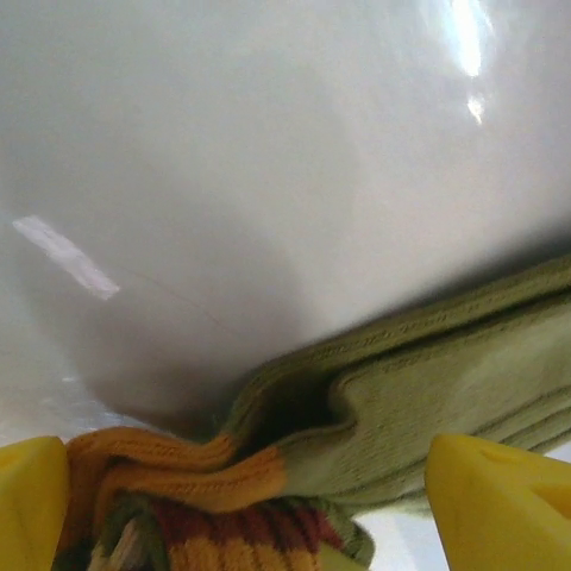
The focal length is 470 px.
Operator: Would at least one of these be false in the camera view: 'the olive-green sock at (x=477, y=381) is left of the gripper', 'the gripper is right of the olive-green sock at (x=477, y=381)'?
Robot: yes
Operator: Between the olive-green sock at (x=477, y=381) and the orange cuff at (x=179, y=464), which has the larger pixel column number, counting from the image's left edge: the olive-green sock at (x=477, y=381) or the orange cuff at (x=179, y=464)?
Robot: the olive-green sock
